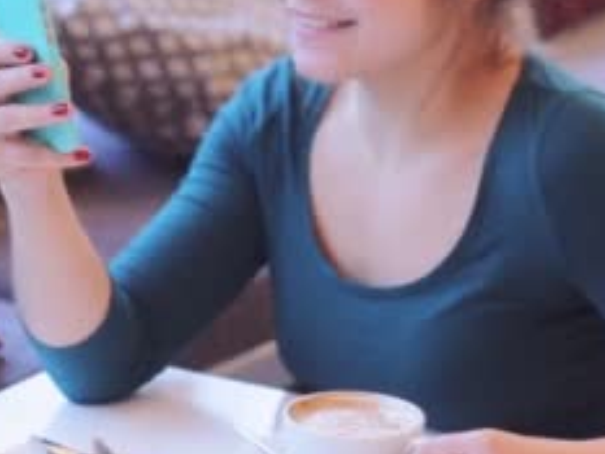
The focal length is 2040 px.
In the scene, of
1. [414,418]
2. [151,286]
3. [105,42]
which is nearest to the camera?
[414,418]

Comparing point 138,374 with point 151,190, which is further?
point 151,190

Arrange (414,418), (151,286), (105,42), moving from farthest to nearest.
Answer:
(105,42), (151,286), (414,418)

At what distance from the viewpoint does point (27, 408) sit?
148 centimetres

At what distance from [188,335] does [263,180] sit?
15 cm

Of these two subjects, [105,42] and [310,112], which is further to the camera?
[105,42]

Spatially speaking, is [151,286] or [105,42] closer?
[151,286]

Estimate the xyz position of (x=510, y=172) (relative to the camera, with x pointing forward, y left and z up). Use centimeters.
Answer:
(153, -15, 4)

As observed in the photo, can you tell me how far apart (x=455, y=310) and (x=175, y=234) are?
25 cm

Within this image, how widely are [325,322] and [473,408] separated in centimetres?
13

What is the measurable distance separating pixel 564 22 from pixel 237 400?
2.35 m

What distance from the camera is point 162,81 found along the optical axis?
2608mm

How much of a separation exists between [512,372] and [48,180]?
381mm

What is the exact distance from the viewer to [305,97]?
1.69m

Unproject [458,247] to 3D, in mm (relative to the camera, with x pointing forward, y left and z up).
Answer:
(1541, -117, -16)

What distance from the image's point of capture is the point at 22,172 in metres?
1.45

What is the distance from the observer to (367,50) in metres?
1.54

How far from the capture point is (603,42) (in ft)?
12.2

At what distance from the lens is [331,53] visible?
1.53 m

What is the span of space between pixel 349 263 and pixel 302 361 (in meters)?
0.09

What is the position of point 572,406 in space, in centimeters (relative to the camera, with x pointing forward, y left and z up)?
(157, -21, -14)

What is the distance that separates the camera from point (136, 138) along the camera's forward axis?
2694 mm

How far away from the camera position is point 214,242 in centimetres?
165
